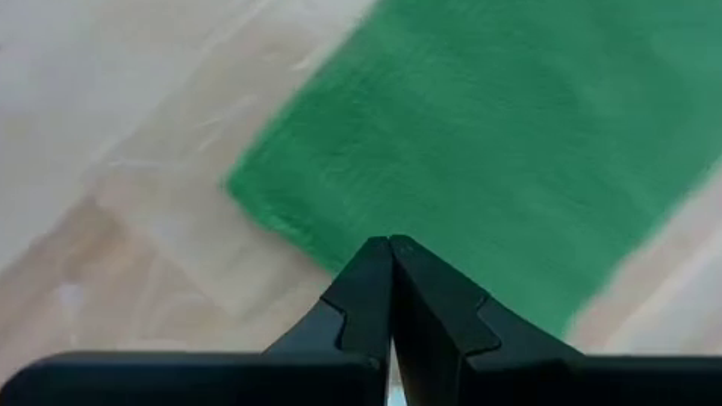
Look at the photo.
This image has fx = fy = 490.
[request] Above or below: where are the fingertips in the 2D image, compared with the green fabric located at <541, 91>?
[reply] below
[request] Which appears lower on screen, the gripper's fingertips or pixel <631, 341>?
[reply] pixel <631, 341>
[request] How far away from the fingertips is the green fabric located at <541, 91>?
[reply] 5.4 cm
